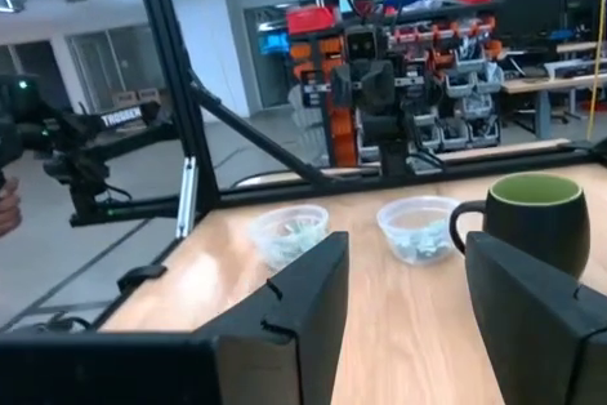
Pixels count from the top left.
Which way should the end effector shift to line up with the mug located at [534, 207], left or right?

right

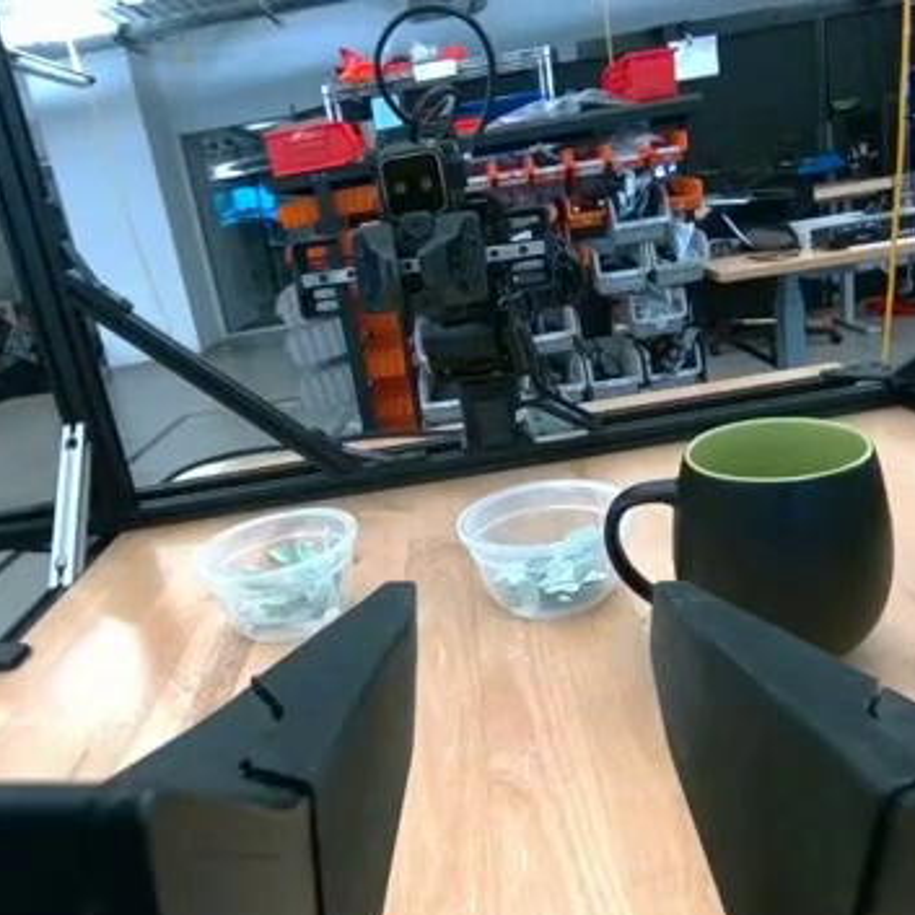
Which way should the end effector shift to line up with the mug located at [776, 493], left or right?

right

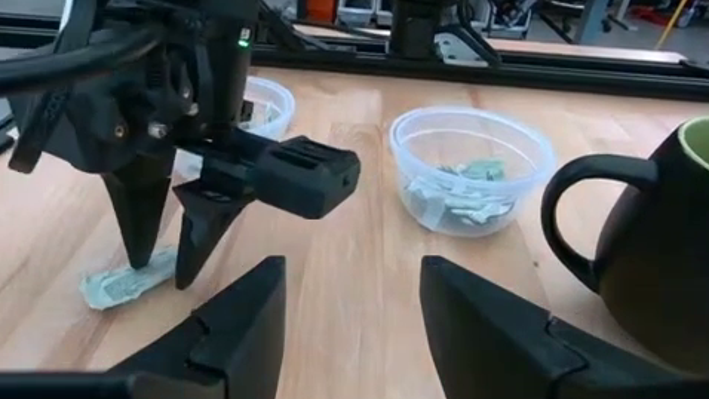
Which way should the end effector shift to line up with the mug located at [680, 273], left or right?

right

